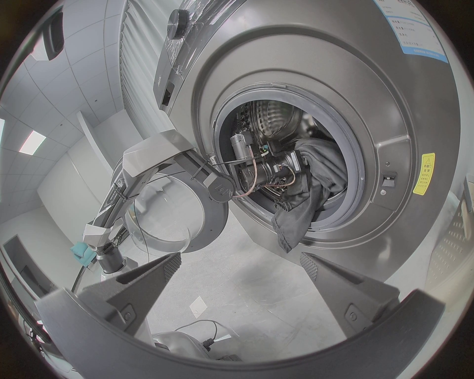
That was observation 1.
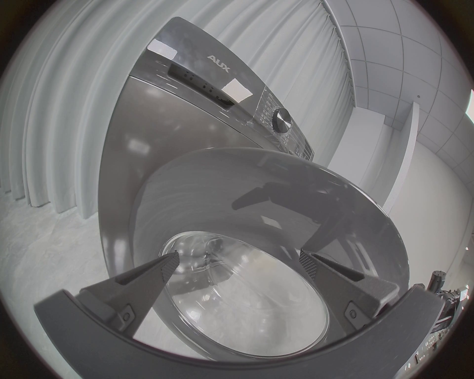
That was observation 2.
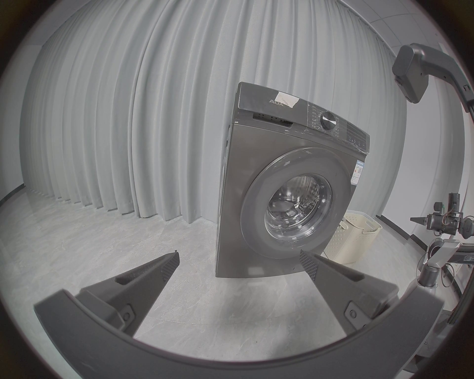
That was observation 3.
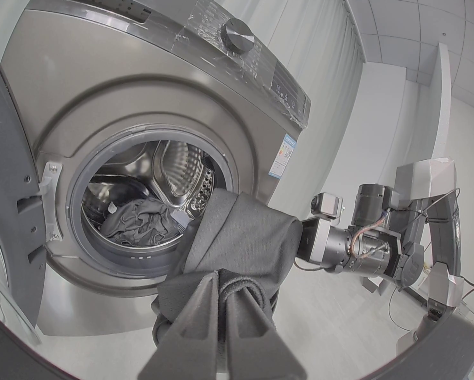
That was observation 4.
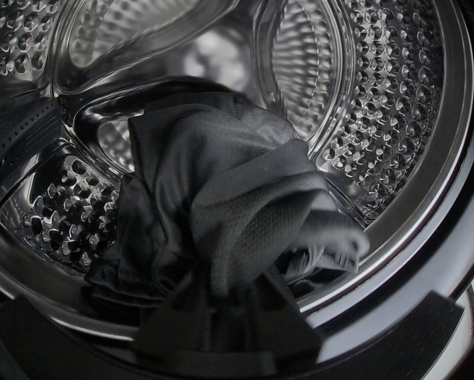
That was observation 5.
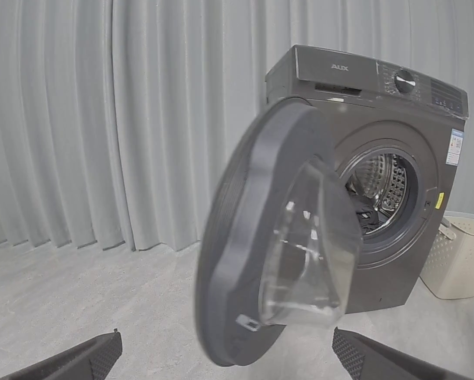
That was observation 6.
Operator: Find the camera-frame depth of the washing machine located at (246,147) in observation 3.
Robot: roughly 0.354 m
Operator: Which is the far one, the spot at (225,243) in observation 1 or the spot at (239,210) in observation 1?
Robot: the spot at (225,243) in observation 1
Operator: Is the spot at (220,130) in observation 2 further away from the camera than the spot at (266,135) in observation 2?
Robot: no
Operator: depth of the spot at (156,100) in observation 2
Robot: roughly 0.143 m
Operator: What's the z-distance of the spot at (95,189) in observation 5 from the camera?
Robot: roughly 0.165 m
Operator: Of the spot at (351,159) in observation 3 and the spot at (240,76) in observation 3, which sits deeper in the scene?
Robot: the spot at (240,76) in observation 3
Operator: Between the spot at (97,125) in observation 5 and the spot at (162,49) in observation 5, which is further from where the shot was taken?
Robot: the spot at (97,125) in observation 5
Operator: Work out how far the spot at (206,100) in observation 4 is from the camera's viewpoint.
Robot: roughly 0.237 m
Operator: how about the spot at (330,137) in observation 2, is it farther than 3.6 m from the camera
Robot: no
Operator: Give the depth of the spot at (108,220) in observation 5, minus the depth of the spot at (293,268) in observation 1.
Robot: -0.315 m
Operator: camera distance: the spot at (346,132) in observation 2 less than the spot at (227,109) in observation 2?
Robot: no
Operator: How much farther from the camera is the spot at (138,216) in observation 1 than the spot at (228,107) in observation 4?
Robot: 0.135 m
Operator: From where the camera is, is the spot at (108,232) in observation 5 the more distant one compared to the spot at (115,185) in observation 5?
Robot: no
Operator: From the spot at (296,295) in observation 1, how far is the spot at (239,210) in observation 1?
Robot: roughly 0.413 m
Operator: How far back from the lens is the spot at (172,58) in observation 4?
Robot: roughly 0.172 m
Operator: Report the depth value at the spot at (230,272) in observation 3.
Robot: roughly 0.571 m
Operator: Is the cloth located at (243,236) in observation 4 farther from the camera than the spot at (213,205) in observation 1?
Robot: no
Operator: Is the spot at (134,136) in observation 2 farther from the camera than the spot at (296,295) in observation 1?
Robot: no
